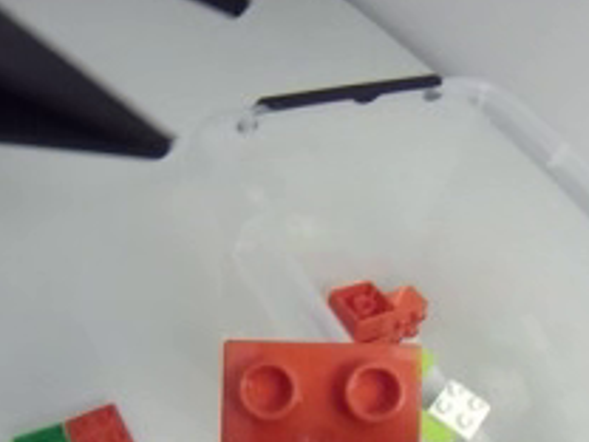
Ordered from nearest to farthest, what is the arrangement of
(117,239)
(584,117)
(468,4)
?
(117,239)
(584,117)
(468,4)

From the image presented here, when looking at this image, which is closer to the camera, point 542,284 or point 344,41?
point 542,284

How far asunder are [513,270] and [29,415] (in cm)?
29.5

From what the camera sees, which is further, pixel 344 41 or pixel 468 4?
pixel 344 41

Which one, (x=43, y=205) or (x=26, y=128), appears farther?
(x=43, y=205)

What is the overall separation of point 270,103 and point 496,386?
0.22 m

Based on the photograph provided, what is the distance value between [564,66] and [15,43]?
1.833ft

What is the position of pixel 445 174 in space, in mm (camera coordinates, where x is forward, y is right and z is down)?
(376, 90, -29)

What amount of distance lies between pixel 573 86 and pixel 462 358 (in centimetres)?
33.3

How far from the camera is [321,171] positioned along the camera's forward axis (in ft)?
1.08

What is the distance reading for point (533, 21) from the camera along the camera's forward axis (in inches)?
23.74

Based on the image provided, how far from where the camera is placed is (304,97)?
298mm

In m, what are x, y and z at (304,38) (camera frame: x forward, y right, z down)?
(0.736, 0.010, -0.215)

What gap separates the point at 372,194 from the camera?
0.36m

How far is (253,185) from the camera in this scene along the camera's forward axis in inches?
12.35

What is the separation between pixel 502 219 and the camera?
35.3 cm

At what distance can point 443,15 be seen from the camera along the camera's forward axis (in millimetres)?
713

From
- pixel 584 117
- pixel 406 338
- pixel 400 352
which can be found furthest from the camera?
pixel 584 117

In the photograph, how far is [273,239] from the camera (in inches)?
9.14

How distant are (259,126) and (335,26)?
0.52 metres

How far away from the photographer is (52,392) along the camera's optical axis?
0.36 metres

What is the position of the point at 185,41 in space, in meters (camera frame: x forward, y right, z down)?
(0.692, -0.121, -0.201)

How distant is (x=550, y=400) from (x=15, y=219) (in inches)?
15.50
